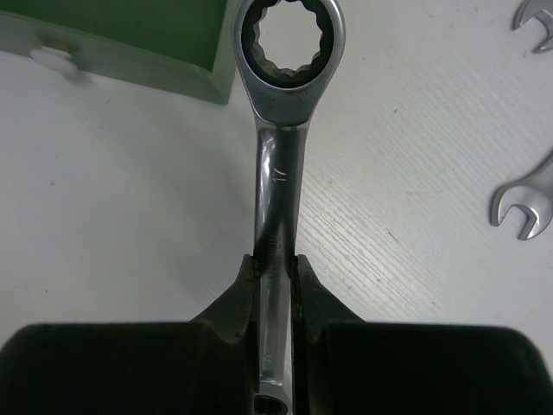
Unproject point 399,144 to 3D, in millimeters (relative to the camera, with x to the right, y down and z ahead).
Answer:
(77, -42, 220)

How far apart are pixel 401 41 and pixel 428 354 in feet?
0.76

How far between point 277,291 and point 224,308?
0.183 ft

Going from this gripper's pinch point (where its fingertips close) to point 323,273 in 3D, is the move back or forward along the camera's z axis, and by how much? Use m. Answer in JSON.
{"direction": "forward", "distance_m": 0.073}

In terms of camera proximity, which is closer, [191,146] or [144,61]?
[144,61]

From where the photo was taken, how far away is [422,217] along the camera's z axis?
222 mm

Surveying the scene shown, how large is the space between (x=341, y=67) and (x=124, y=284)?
0.20 metres

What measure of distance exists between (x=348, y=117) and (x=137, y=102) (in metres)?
0.14

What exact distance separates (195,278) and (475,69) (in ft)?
0.75

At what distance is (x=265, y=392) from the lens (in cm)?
14.2

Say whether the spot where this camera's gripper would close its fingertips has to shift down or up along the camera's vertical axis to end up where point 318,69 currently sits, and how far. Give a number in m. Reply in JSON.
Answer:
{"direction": "up", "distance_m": 0.065}

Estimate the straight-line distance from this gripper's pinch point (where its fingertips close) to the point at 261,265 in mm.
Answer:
12

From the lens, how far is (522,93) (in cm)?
22.1

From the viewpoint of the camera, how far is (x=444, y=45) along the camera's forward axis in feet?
0.72

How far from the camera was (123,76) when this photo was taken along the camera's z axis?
0.676 feet

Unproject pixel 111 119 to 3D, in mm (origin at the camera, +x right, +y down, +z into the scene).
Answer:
(-108, -58, 216)

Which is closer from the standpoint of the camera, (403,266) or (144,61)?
(144,61)

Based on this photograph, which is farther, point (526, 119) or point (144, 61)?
point (526, 119)

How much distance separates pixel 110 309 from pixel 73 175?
0.09 m

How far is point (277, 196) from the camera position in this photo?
12.7cm

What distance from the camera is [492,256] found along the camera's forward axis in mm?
223

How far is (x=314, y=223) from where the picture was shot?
220mm

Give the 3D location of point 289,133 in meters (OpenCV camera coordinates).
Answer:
(0.003, -0.026, 0.117)

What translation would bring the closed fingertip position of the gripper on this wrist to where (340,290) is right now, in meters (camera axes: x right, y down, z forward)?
(0.041, 0.030, 0.073)

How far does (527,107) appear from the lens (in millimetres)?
221
